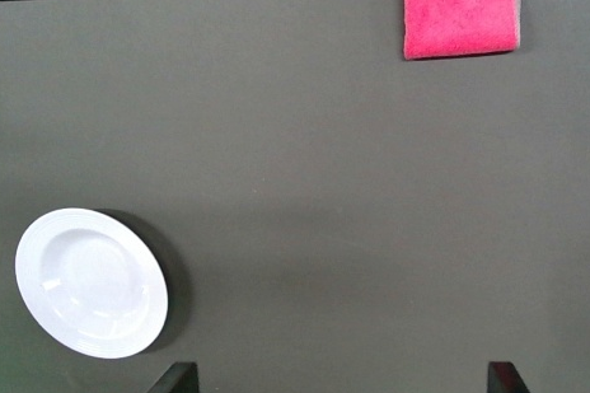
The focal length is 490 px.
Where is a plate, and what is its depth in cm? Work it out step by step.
Location: (90, 281)
Opposite edges: (31, 223), (150, 342)
Size in pixels = √((150 − 31)² + (342 − 223)²) = 168 px
Physical size ≈ 22.1 cm
Distance from the camera = focal length × physical size ÷ size in pixels = 490 × 22.1 ÷ 168 = 64.5 cm
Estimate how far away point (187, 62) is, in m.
0.582
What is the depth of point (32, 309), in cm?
68.6
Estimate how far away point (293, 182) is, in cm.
60.3
